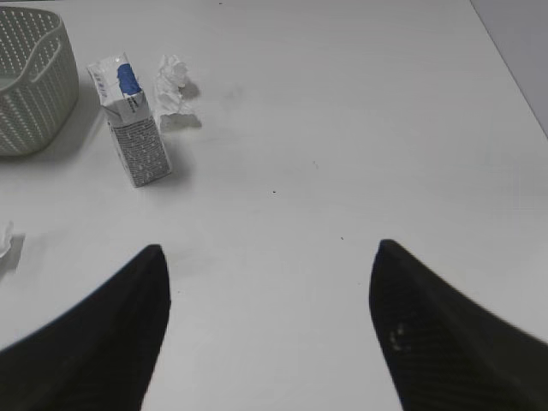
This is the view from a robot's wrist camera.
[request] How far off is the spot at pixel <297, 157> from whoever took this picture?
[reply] about 42.3 cm
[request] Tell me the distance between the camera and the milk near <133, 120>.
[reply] about 34.7 cm
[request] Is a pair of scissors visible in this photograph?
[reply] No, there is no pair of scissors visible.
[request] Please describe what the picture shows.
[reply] The picture shows a white surface with a patterned carton, crumpled white pieces of material and part of a perforated basket towards the left, with two dark gripper fingers in the foreground.
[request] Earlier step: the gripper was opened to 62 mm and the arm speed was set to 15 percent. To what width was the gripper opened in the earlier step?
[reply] It was opened to 62 mm.
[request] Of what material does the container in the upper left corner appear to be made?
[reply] It appears to be made of plastic.
